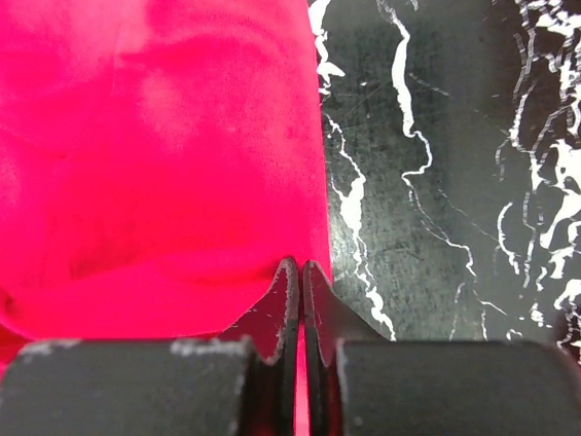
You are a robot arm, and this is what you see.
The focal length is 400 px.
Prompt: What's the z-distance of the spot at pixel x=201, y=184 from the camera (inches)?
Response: 7.5 inches.

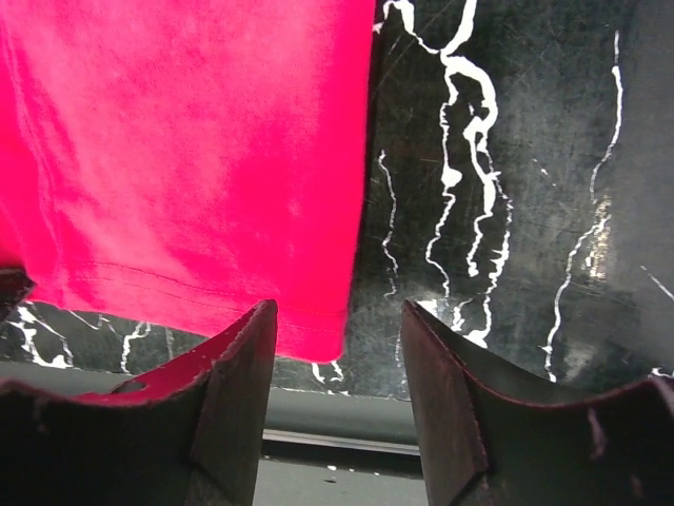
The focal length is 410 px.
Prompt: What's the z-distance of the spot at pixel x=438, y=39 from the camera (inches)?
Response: 5.6 inches.

